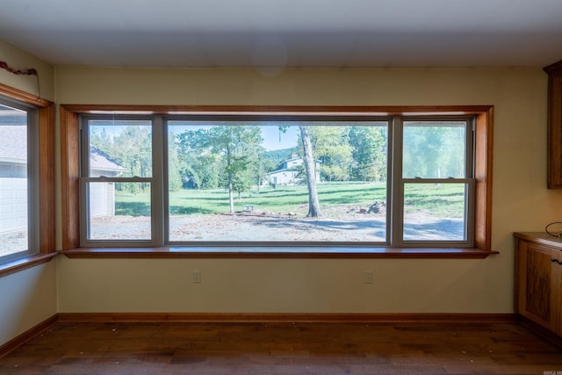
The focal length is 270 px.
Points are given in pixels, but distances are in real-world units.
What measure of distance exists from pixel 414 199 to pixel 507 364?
1410 millimetres

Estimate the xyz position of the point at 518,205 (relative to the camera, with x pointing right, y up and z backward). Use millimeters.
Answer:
(2225, -173, -2561)

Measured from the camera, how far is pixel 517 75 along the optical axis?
2.53 m

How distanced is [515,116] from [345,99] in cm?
159

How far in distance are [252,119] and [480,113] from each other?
2174 mm

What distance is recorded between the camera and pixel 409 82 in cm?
255

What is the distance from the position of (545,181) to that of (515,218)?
0.44 meters

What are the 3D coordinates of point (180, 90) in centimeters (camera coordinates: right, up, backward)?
(-94, 90, -255)

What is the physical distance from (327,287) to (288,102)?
5.85ft

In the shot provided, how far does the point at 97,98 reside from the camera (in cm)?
254

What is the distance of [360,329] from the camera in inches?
96.0

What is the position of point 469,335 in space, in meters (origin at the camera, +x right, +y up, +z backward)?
(1.62, -1.28, -2.35)

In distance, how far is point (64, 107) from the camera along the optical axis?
252cm

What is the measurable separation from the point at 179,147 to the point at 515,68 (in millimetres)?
3276

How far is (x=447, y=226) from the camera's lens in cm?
274

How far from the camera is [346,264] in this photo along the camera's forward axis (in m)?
2.58

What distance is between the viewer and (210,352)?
6.93 ft

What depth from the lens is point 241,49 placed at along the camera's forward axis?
217 centimetres

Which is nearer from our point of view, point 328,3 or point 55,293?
point 328,3
